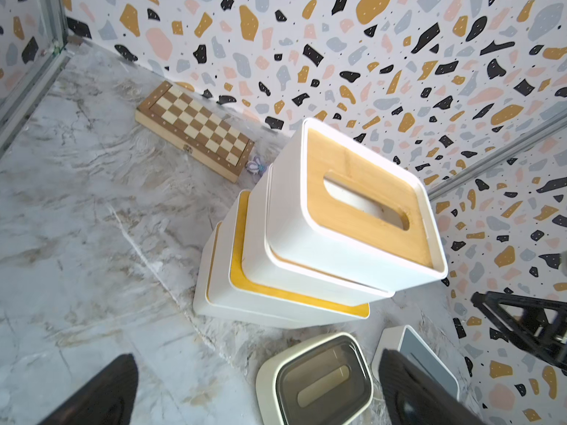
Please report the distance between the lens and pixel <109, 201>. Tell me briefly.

Close to 40.0 cm.

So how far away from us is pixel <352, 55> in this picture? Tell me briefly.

Roughly 60.7 cm.

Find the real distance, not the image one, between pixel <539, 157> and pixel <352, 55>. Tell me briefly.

Straight line: 62.6 cm.

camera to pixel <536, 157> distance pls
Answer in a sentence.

I'd say 79.2 cm.

